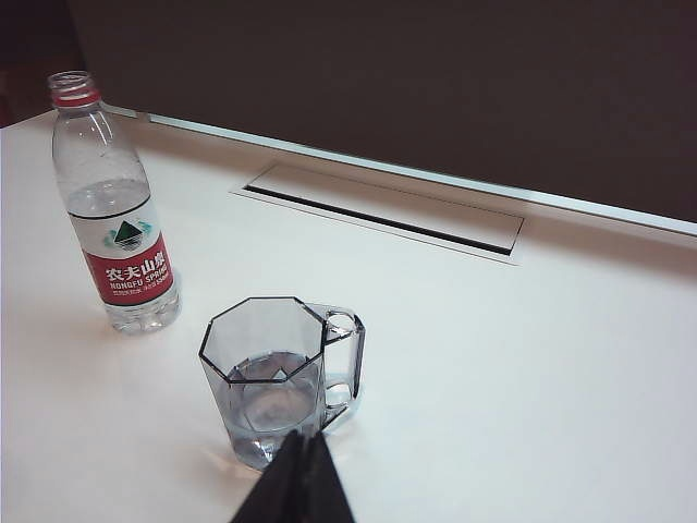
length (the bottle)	23 cm.
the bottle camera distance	39 cm.
